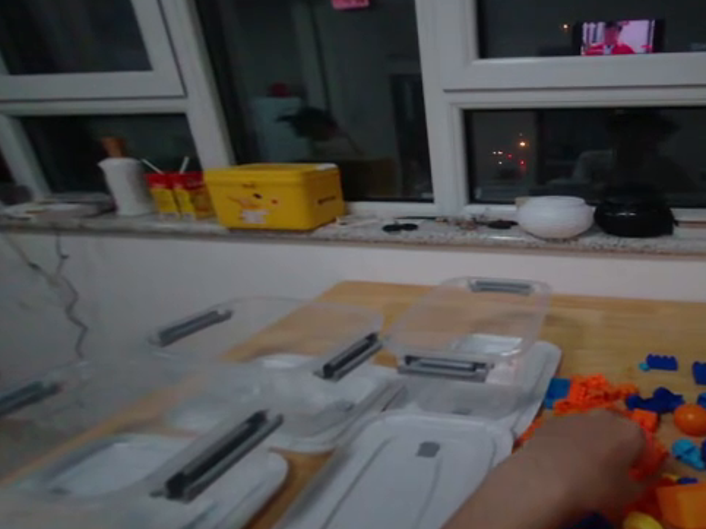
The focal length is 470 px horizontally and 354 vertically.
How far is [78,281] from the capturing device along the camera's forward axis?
4.543 feet

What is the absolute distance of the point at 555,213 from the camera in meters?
0.752

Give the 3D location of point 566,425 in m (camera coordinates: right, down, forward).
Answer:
(0.153, 0.162, 0.332)

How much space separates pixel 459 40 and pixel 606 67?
0.277 m

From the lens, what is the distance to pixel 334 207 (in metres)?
1.058

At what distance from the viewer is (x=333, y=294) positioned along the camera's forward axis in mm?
938

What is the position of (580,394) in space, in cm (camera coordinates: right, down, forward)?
(25.7, 20.8, 51.6)

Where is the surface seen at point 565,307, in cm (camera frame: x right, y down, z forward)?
(36.5, 10.8, 77.9)

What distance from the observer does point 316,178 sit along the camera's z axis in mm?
979

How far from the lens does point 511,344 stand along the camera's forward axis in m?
0.651

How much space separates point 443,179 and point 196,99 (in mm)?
577

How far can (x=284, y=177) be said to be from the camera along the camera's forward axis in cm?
96.5

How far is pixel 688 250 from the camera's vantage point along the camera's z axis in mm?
661

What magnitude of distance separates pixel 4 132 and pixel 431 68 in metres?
1.114

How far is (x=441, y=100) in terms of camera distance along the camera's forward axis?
889 millimetres
